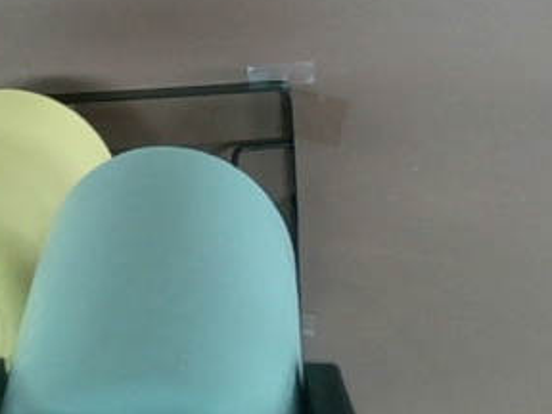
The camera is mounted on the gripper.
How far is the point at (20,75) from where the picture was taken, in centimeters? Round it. 34 centimeters
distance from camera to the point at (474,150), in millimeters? 357 millimeters
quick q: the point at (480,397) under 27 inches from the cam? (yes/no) Yes
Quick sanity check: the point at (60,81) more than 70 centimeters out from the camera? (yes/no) No
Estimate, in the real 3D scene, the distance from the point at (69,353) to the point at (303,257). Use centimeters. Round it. 25 centimeters
